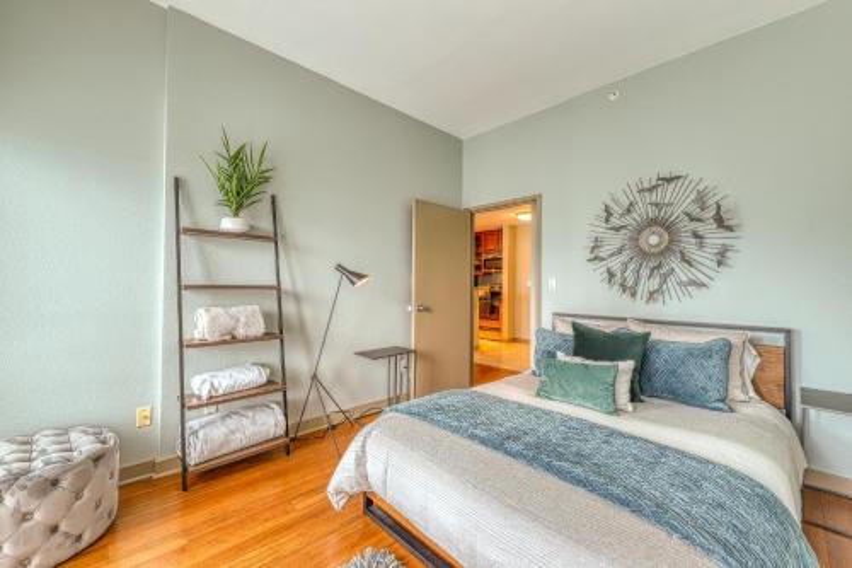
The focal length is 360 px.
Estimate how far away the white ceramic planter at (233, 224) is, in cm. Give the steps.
Endpoints: (219, 223), (250, 225)
Real span ≈ 20.7 cm
Span in the image = √((250 − 219)² + (225 − 223)²) = 31 px
Distance from the camera = focal length × real span / span in the image = 360 × 20.7 / 31 = 240.4 cm
